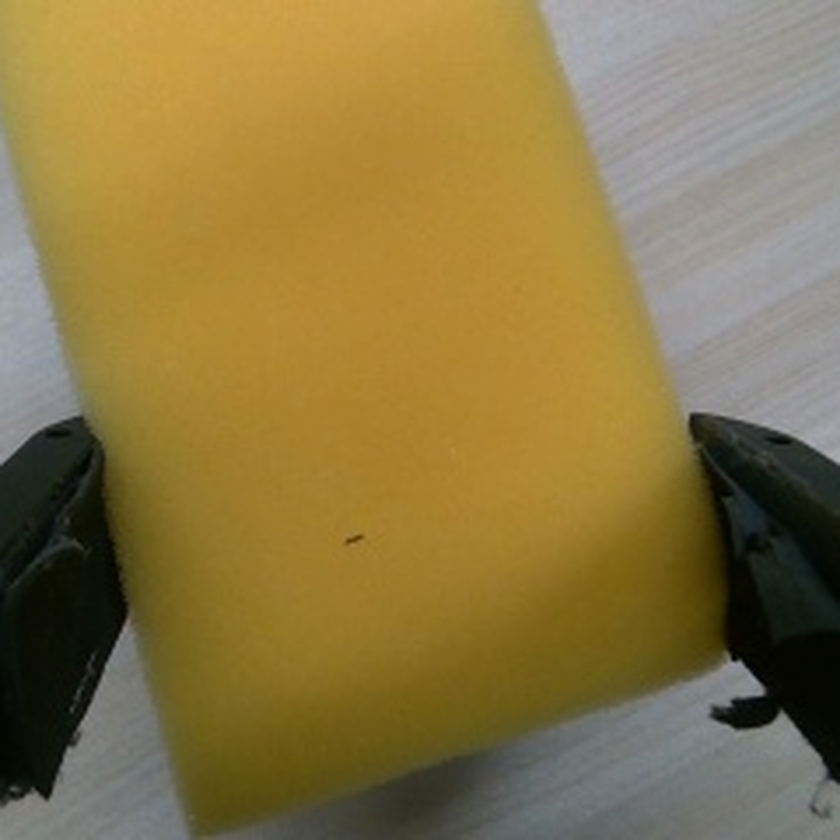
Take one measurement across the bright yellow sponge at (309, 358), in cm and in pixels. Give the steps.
Actual span ≈ 6.8 cm
Endpoints: (91, 417), (629, 274)
Span in the image = √((629 - 91)² + (417 - 274)²) = 557 px
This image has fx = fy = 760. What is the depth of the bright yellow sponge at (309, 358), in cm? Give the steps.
Depth = focal length × actual span / span in the image = 760 × 6.8 / 557 = 9.3 cm
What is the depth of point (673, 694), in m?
0.14
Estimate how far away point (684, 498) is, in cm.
8.9
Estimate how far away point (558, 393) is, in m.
0.09
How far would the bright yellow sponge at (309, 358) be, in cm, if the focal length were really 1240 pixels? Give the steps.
Depth = focal length × actual span / span in the image = 1240 × 6.8 / 557 = 15.1 cm
